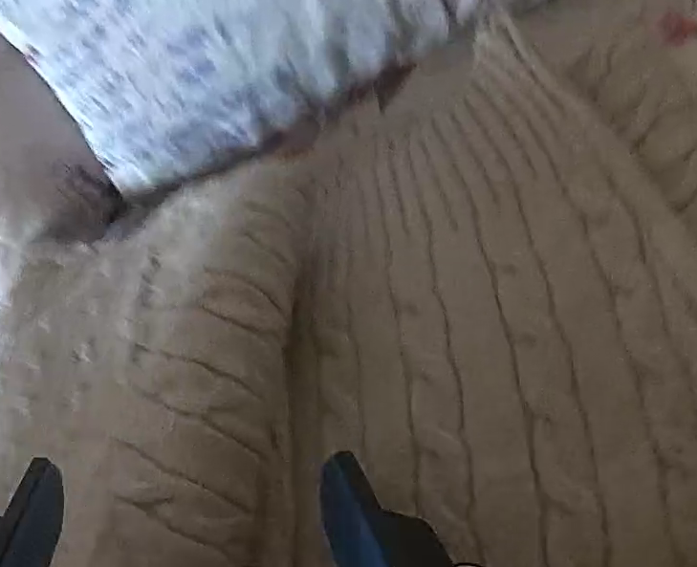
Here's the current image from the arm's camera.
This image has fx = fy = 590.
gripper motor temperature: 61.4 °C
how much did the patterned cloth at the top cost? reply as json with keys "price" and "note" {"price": null, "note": "can't tell the price from a photo"}
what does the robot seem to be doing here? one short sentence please it seems to be handling or folding a piece of knitted clothing.
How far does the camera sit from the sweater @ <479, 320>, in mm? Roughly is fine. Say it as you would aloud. One hundred forty-eight millimetres
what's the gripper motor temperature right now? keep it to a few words 61.4 °c
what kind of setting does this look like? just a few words indoors, among soft fabrics
